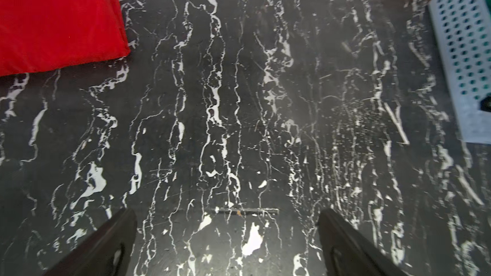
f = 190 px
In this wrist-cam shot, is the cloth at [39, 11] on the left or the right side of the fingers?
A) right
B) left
B

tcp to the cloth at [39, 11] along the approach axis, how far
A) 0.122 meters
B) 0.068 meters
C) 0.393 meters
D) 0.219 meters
D

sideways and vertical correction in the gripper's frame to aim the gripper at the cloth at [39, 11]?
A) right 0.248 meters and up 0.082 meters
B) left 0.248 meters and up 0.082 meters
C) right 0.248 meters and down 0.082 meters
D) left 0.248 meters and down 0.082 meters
B

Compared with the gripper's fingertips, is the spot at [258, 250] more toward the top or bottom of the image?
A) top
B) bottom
B

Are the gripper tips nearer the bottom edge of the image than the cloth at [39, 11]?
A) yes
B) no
A

